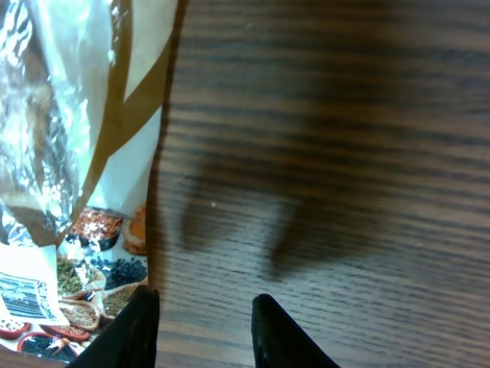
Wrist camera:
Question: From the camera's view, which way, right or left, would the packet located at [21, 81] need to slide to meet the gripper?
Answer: Right

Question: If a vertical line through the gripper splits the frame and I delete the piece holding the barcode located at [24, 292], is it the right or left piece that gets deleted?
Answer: Left

